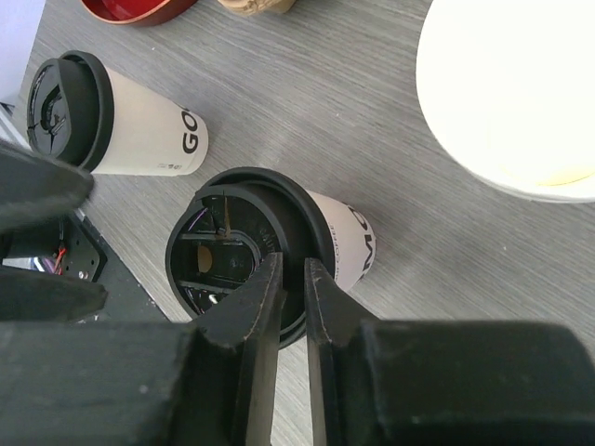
Q: I'm checking: the spot at (x=151, y=280) further than 20cm from the camera?
A: Yes
Q: I'm checking: the spot at (x=510, y=307) further than 30cm from the camera?
A: No
Q: I'm checking: the spot at (x=386, y=99) further than 10cm from the camera?
A: Yes
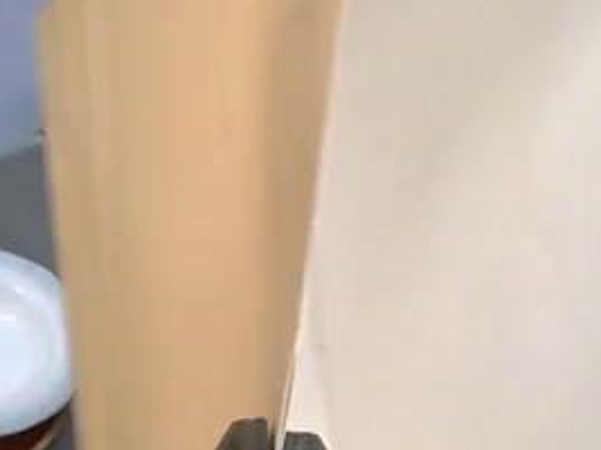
Q: I'm checking: the spot at (x=59, y=383) further than 200cm from the camera?
A: No
Q: I'm checking: the spot at (x=124, y=154) further than 10cm from the camera?
A: Yes
Q: I'm checking: the spot at (x=28, y=365) further than 140cm from the camera?
A: No
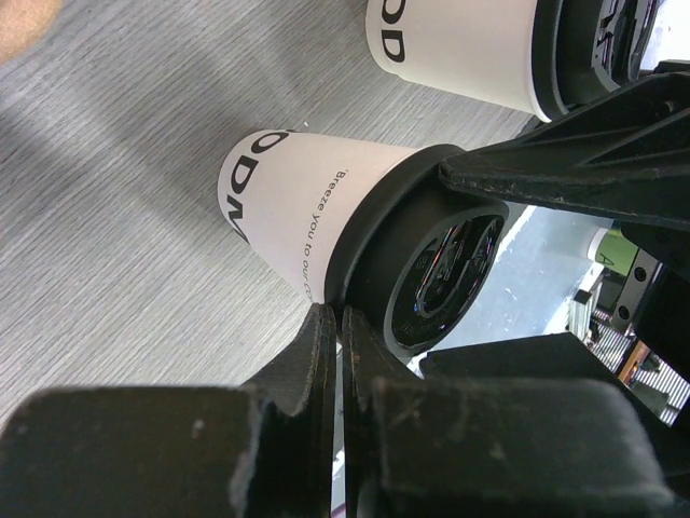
Q: I'm checking: the spot at (x=112, y=301) further than 30cm from the camera?
A: No
Q: I'm checking: the spot at (x=630, y=327) further than 40cm from the camera?
A: No
Q: I'm checking: the spot at (x=353, y=299) further than 18cm from the camera?
A: No
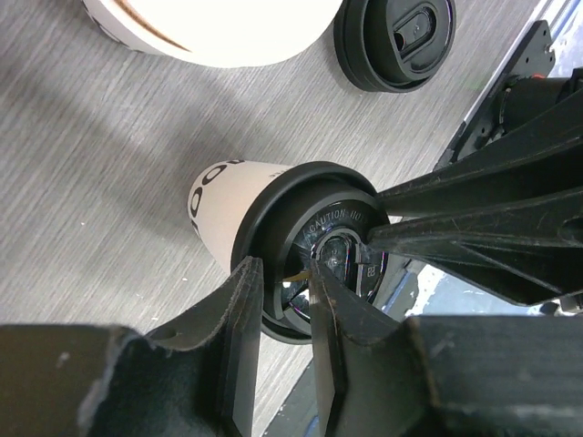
Q: I'm checking: the spot at (x=487, y=160) further than 6cm from the camera?
A: Yes
Q: I'm checking: the spot at (x=25, y=264) further than 9cm from the camera?
A: Yes
Q: I'm checking: the spot at (x=434, y=45) further than 10cm from the camera?
A: Yes
